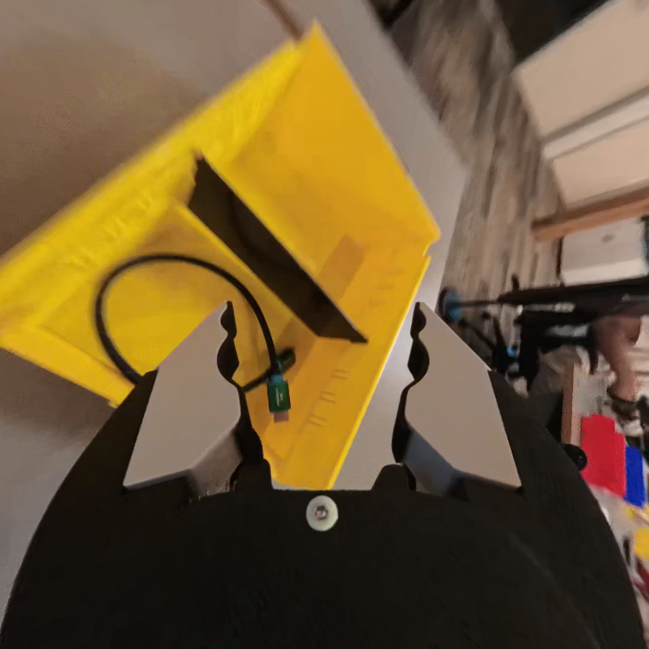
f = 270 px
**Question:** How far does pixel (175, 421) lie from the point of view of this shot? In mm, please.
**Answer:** Approximately 72 mm.

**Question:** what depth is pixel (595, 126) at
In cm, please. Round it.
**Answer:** Roughly 300 cm.

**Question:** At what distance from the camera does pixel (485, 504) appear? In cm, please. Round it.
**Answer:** Depth: 5 cm.

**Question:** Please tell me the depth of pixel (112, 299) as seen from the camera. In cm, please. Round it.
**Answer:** 21 cm.

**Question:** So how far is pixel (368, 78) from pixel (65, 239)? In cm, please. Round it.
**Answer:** Around 47 cm.

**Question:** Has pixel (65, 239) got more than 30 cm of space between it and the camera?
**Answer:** no

